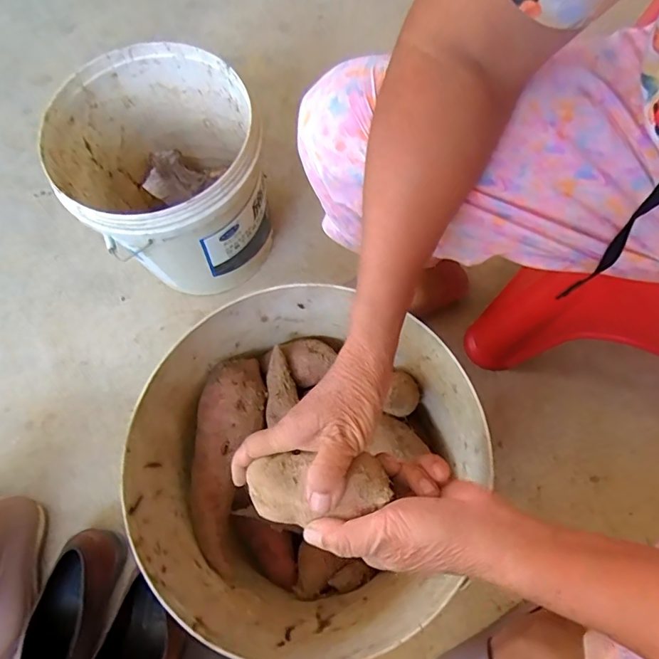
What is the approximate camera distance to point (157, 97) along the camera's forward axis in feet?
2.192

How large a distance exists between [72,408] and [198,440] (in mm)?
353

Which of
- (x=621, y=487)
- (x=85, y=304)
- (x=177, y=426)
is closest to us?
(x=177, y=426)

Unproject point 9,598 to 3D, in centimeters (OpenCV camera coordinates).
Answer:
(-39.4, 33.2, 57.8)

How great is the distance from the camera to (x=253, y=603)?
45.2 cm

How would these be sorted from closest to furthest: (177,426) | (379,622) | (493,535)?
(493,535) → (379,622) → (177,426)

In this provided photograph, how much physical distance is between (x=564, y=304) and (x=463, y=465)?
223 millimetres

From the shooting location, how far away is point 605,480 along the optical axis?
66.2cm

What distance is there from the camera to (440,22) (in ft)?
0.847

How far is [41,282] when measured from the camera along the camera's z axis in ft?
2.579

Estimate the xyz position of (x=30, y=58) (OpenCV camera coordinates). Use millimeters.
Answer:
(-609, -554, 957)

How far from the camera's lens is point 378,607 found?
43.6 cm

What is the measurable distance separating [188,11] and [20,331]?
719 millimetres

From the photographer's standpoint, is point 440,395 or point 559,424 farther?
point 559,424

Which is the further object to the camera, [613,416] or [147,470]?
[613,416]

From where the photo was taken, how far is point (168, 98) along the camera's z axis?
0.671m

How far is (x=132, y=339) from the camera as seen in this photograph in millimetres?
758

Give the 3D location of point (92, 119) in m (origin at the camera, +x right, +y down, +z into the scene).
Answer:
(-0.321, -0.283, 0.633)

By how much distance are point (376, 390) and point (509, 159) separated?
0.197 meters

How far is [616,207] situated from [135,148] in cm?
63.8

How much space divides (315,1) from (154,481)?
95.8cm

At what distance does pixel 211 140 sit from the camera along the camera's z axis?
2.440 feet
